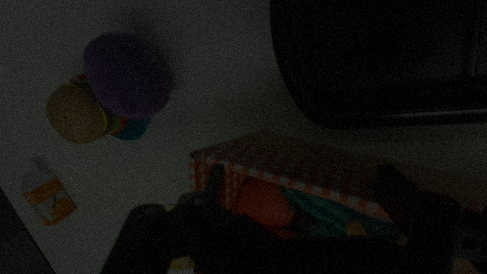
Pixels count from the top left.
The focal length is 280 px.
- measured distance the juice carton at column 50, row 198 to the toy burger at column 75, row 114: 26.5 centimeters.
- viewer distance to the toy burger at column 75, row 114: 29.2 centimeters.
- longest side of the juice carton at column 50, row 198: 10.3 centimeters.
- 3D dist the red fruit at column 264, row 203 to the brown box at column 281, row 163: 6.6 centimeters.
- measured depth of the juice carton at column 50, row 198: 47.0 centimeters.
